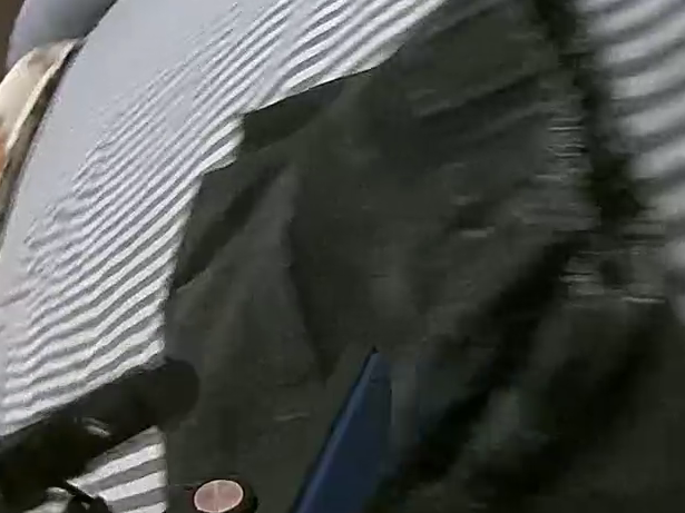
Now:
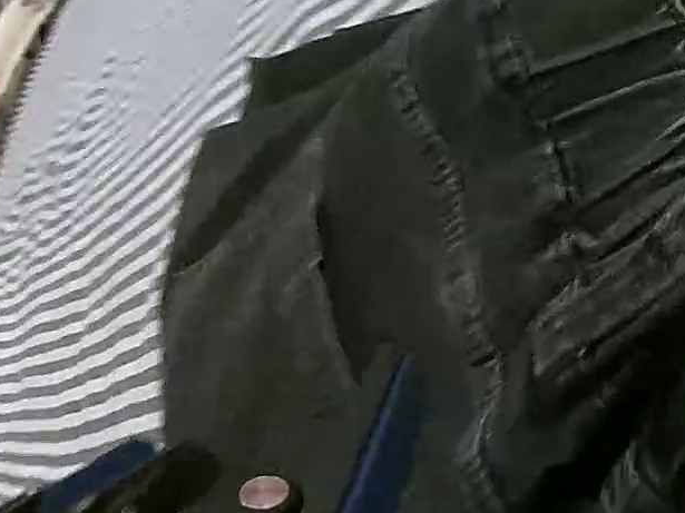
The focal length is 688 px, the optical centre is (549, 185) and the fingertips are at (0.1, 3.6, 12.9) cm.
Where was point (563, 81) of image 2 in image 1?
[463, 117]
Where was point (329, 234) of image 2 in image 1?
[297, 251]
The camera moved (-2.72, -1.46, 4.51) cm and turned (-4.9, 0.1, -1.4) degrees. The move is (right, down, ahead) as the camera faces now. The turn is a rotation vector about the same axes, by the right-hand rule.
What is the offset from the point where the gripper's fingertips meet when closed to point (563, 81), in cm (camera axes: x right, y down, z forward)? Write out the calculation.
Match in image 1: (463, 117)
Lens distortion: small
Corrected for the turn = (463, 117) rotated by (4.9, -0.1, 1.4) degrees = (463, 55)
Parallax in x = 463 - 563 = -100 px
Pixels from centre = 463 - 549 = -86 px
Depth = (focal length · move right - pixels from centre · move ahead) / parallax = (688 · (-2.72) - (-86) · 4.51) / (-100) = (-1871.36 - (-387.86)) / (-100) = -1483.5 / (-100) = 14.8 cm
Right of the camera = (x - centre x) · depth / focal length = (563 - 549) · 14.8 / 688 = 0.3 cm
Down from the camera = (y - centre y) · depth / focal length = (81 - 185) · 14.8 / 688 = -2.2 cm
From the fingertips = (right, down, depth) - fingertips = (0.3, -2.2, 14.8) - (0.1, 3.6, 12.9) = (0.2, -5.8, 1.9) cm
Between the fingers? no
